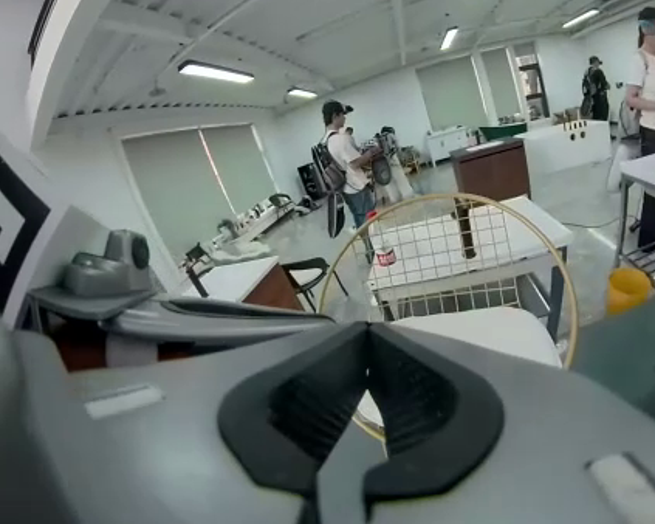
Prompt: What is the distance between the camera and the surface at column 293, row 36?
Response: 2.26 m

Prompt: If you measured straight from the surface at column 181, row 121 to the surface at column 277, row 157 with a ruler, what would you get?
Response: 2.64 m

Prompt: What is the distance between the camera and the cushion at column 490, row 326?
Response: 0.44 m

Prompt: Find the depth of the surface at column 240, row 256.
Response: 3.65 m

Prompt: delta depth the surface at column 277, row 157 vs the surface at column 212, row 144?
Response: 1.41 m

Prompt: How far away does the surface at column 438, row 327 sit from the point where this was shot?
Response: 0.51 m

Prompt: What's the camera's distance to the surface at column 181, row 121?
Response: 3.48 m

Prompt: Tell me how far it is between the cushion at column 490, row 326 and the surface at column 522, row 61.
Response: 6.39 m

